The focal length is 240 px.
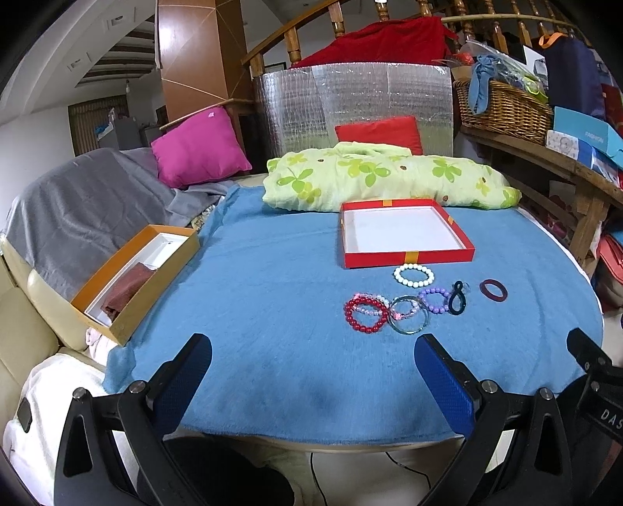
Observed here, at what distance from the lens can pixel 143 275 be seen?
1.499 feet

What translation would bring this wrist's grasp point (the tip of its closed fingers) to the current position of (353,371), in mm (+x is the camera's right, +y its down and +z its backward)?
(55, 101, -155)

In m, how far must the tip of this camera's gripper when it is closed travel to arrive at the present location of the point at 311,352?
0.203

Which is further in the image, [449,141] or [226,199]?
[449,141]

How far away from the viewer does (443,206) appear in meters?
0.602

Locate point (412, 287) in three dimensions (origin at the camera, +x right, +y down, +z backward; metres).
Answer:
(0.168, 0.033, -0.369)

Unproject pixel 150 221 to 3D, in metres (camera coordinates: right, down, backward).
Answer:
(-0.543, -0.153, -0.661)

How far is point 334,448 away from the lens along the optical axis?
0.242 meters

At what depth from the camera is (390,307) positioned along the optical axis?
13.44 inches

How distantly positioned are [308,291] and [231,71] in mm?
1143

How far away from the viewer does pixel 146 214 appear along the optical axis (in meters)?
0.656

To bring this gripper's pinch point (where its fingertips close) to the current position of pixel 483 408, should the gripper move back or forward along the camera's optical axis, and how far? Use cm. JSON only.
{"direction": "back", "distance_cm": 8.0}

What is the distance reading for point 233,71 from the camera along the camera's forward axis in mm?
838

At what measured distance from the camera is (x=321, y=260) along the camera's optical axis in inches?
18.70

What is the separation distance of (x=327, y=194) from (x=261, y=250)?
244 millimetres

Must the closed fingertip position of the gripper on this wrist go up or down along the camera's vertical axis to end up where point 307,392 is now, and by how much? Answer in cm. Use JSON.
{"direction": "down", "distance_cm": 12.6}

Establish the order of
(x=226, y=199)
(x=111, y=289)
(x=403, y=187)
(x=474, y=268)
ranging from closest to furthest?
(x=474, y=268) < (x=111, y=289) < (x=403, y=187) < (x=226, y=199)

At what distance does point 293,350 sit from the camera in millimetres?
322

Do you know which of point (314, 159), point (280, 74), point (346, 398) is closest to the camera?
point (346, 398)

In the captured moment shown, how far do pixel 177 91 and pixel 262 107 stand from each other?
1.546 ft

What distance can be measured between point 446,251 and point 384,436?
12.98 inches

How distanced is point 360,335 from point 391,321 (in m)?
0.051

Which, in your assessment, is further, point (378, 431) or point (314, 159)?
point (314, 159)

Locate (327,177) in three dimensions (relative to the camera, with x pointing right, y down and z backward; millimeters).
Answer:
(46, -250, -630)

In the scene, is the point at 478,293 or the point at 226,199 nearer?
the point at 478,293

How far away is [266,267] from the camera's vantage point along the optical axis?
48.3 cm

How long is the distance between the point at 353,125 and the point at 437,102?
0.462 m
